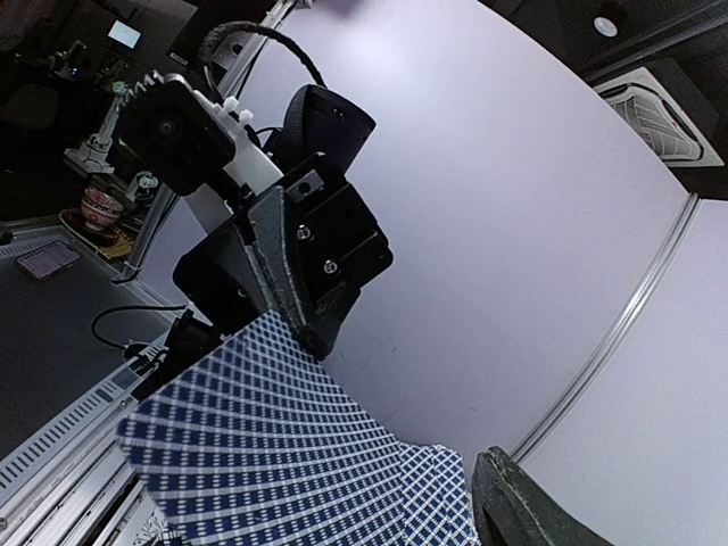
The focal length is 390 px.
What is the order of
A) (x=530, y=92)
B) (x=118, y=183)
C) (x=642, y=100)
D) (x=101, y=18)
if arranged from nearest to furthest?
(x=530, y=92) → (x=118, y=183) → (x=642, y=100) → (x=101, y=18)

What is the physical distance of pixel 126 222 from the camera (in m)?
0.960

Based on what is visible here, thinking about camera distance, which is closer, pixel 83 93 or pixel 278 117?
pixel 278 117

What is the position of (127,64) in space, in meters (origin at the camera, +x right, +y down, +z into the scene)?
(-2.730, -2.371, 3.430)

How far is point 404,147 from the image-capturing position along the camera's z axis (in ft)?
2.410

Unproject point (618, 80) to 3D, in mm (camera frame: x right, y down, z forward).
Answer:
(1442, -1091, 1706)

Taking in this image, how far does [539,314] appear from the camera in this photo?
31.39 inches

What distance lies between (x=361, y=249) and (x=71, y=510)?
432 mm

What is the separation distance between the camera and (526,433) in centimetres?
85.8

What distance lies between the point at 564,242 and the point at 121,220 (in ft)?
3.747

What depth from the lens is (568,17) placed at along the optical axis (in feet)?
6.698

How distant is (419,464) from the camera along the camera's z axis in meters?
0.107

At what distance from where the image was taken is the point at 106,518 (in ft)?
1.026

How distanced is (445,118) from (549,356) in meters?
0.577

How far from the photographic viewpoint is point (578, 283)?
0.783 m

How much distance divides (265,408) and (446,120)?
74.6cm

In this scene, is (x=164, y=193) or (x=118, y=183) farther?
(x=118, y=183)
